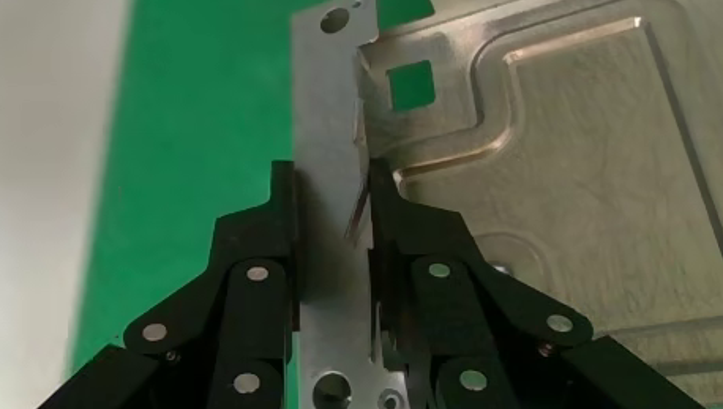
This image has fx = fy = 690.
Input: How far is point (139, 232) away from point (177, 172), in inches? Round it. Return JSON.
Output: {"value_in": 1}
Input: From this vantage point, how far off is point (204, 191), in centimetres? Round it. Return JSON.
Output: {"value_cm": 27}
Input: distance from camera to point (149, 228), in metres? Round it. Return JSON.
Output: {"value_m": 0.27}
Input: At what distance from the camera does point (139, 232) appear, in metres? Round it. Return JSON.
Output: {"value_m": 0.27}
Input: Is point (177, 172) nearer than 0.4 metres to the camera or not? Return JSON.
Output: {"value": true}
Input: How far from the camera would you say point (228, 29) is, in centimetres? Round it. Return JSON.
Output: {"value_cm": 29}
